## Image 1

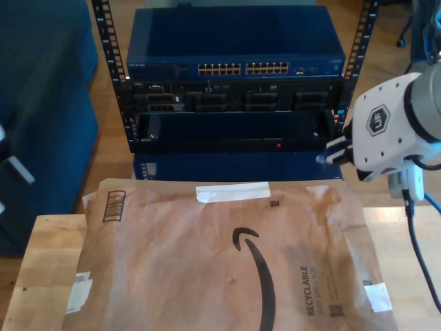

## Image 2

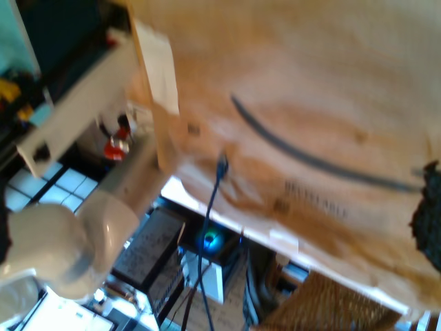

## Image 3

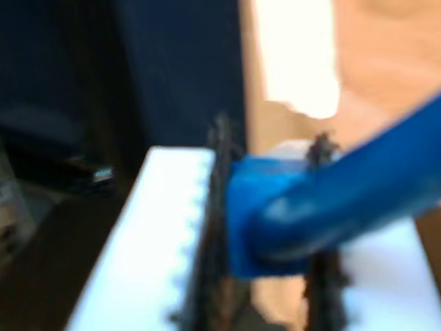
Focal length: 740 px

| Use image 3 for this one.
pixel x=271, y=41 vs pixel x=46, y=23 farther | pixel x=46, y=23 |
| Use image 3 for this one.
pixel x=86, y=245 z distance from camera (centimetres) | 9 |
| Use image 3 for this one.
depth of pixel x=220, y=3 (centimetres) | 48 |
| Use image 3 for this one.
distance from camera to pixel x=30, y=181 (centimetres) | 65 |
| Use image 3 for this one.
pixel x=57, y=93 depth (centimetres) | 61 |
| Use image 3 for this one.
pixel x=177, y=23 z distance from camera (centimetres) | 52 |
